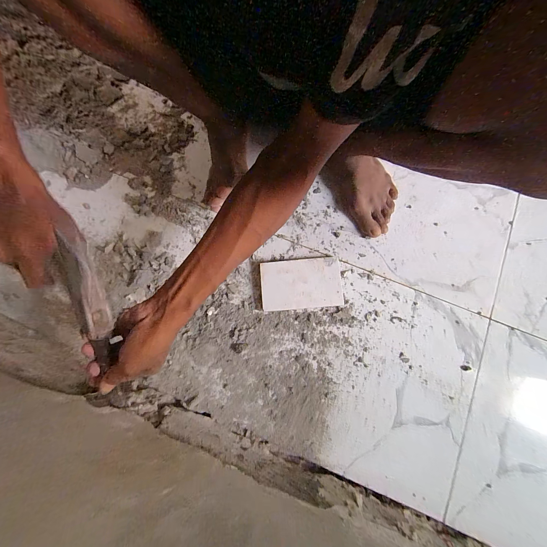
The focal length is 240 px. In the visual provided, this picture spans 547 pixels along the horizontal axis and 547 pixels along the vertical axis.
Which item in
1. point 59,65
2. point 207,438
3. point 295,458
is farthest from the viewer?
point 59,65

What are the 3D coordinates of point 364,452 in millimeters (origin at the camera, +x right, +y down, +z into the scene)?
(146, 288, 383)

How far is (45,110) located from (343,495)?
87.3 cm

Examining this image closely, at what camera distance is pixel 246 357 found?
41.6 cm

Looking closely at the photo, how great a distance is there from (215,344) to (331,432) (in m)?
0.24

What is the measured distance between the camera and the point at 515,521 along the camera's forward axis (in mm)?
422

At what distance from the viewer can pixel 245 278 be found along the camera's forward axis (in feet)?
1.46

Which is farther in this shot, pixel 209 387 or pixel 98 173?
pixel 98 173

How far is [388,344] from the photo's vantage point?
16.31 inches

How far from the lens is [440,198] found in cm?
46.9

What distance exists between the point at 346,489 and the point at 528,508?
34.4 cm

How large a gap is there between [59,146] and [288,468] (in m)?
0.72

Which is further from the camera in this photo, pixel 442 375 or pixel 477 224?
pixel 477 224

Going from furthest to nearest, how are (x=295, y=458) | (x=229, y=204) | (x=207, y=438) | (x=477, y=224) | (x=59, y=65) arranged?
(x=59, y=65), (x=477, y=224), (x=295, y=458), (x=207, y=438), (x=229, y=204)

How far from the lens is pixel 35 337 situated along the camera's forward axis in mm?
432

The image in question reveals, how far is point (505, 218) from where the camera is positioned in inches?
17.73

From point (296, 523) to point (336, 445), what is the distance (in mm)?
148

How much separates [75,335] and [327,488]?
48.3 cm

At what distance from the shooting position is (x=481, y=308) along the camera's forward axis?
0.42 m

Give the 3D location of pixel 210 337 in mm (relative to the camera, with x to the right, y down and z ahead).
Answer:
(-110, 112, 420)

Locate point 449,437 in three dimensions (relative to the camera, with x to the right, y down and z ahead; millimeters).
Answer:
(281, 263, 381)

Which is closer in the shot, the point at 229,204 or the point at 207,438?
the point at 229,204

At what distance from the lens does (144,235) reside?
459 millimetres
